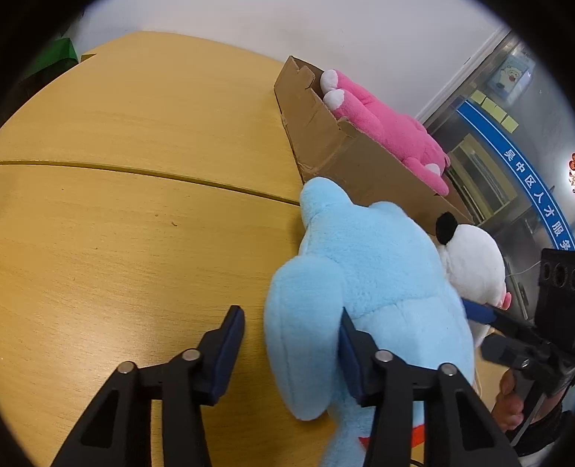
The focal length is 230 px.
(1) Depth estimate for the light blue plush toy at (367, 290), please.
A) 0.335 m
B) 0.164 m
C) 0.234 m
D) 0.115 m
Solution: D
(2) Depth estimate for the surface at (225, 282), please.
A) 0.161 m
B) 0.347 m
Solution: A
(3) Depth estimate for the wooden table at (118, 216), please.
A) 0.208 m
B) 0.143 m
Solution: B
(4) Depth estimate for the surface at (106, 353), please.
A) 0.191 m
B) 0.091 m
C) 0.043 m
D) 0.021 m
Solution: B
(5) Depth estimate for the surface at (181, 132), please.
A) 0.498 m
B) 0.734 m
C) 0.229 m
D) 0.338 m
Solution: C
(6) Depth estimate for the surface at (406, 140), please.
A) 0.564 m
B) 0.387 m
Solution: B
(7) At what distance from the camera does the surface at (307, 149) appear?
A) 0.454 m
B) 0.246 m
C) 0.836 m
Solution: B
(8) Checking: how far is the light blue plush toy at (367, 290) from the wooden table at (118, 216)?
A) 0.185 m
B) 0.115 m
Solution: A
